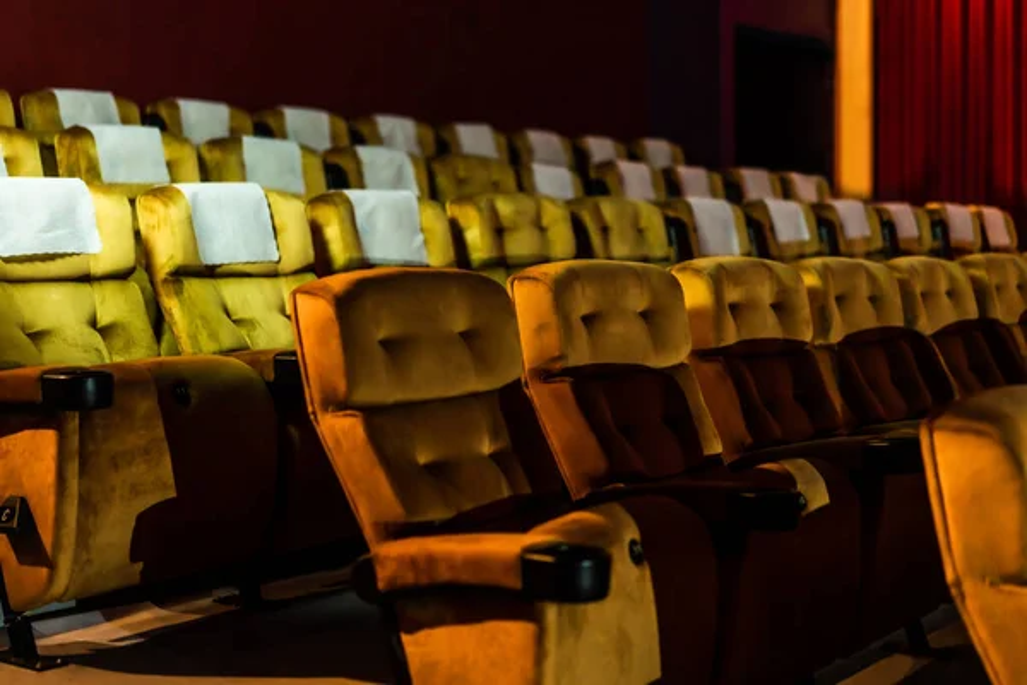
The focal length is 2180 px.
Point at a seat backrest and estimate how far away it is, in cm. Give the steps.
Pixel: (413, 391)
Edges: (379, 271), (447, 518)
Apparent span = √((447 - 379)² + (518 - 271)²) = 256 px
True span ≈ 54.4 cm
Distance from the camera = focal length × true span / apparent span = 2180 × 54.4 / 256 = 463.2 cm
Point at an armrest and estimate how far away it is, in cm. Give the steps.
Pixel: (486, 567)
Edges: (356, 567), (610, 567)
Apparent span = 610 - 356 = 254 px
True span ≈ 48.5 cm
Distance from the camera = focal length × true span / apparent span = 2180 × 48.5 / 254 = 416.3 cm
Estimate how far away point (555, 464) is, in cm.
496.4
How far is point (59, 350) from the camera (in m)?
5.50
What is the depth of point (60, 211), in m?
5.60
